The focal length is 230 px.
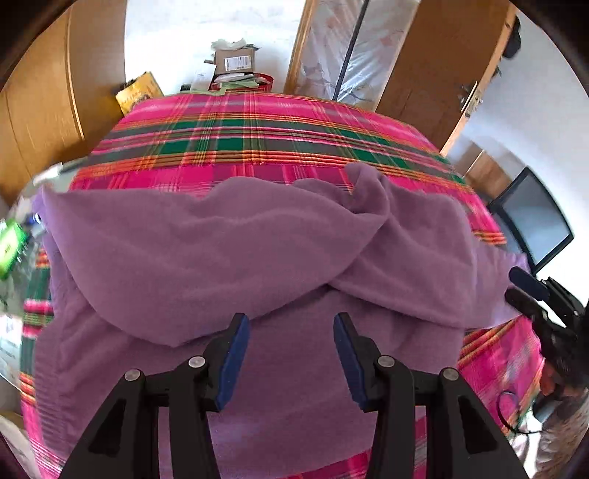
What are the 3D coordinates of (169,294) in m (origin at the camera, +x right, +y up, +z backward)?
(-0.077, -0.022, -0.127)

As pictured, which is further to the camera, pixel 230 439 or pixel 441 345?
pixel 441 345

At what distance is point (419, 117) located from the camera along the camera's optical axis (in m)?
0.948

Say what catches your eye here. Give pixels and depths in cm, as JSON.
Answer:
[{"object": "pink plaid cloth", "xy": [368, 122], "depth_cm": 43.8}, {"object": "table", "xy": [257, 122], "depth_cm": 32.0}, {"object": "garment", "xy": [206, 254], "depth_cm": 15.0}]

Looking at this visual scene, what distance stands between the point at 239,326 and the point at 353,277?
97 millimetres

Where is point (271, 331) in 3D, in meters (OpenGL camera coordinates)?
(-0.014, -0.047, -0.141)

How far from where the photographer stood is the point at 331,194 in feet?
0.677

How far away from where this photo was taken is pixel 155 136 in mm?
258

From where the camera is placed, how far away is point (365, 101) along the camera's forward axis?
1444mm

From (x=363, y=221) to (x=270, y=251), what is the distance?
74 mm

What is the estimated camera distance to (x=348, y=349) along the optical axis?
91 millimetres

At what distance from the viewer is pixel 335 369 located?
0.435 feet

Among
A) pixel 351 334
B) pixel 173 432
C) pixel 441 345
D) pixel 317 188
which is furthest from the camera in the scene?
pixel 317 188

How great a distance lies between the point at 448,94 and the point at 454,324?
1138 mm

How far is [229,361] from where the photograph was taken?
8.2 centimetres

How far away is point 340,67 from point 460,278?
1.722 metres

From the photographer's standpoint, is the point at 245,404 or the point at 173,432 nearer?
the point at 173,432

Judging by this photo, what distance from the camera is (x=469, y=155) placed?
0.941 metres
